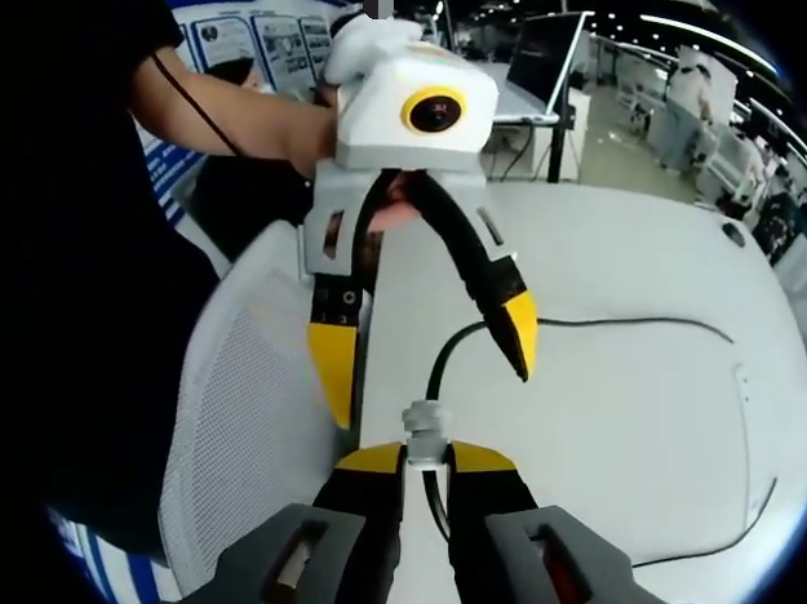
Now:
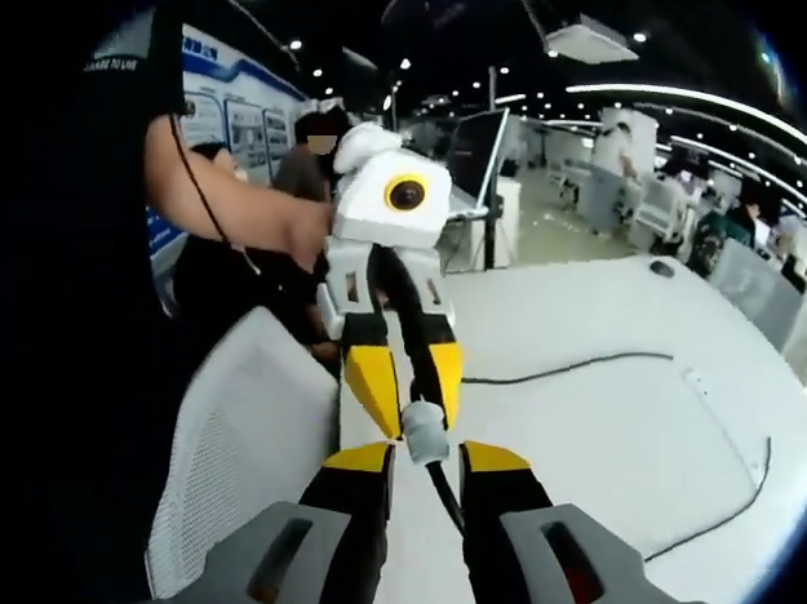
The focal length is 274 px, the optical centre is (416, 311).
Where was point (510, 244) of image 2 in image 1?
[578, 158]
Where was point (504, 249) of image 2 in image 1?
[571, 162]
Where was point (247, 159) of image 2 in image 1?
[285, 65]
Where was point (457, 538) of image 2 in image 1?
hidden
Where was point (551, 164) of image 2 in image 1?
[622, 86]
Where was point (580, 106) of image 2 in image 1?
[655, 36]
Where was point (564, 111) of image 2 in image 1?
[638, 37]
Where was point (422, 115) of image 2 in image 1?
[481, 19]
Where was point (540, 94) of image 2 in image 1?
[611, 15]
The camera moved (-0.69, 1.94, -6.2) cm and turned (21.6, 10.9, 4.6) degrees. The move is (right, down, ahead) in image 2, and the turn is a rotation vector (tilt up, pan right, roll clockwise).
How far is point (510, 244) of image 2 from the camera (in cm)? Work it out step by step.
In image 1: (578, 158)
Lens distortion: too large to triangulate
Depth by eye ≈ 203.1 cm
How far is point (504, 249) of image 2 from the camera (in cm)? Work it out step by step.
In image 1: (571, 162)
Lens distortion: too large to triangulate
Depth by eye ≈ 203.5 cm
